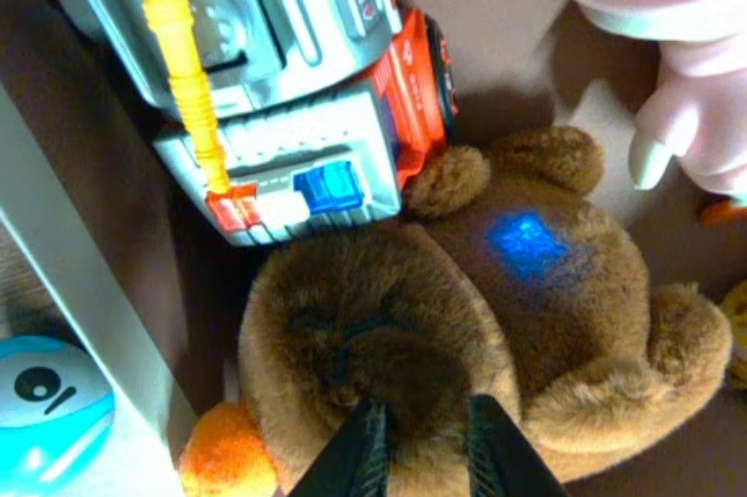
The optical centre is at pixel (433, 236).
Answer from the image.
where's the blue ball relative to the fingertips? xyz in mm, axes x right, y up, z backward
(-134, -23, -73)
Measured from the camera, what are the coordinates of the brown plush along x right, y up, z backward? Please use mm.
(11, -13, -111)
